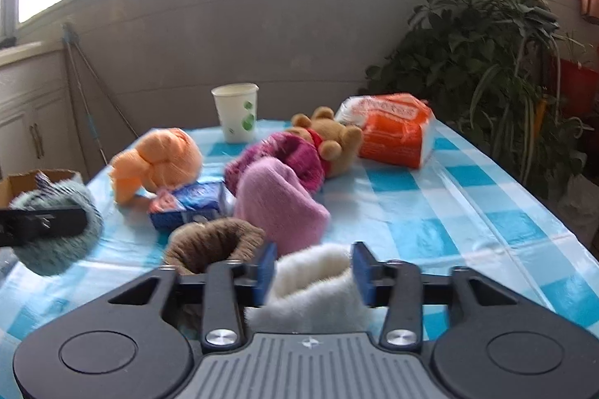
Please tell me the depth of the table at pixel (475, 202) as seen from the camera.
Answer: The camera is separated from the table at pixel (475, 202) by 0.293 m.
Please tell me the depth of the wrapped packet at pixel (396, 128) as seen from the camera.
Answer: The camera is separated from the wrapped packet at pixel (396, 128) by 0.359 m.
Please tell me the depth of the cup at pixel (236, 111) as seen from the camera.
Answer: The camera is separated from the cup at pixel (236, 111) by 0.429 m.
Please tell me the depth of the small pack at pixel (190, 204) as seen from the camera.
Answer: The camera is separated from the small pack at pixel (190, 204) by 0.260 m.
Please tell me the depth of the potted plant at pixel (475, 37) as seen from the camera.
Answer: The camera is separated from the potted plant at pixel (475, 37) by 0.640 m.
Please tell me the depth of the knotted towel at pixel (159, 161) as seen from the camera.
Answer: The camera is separated from the knotted towel at pixel (159, 161) by 0.296 m.
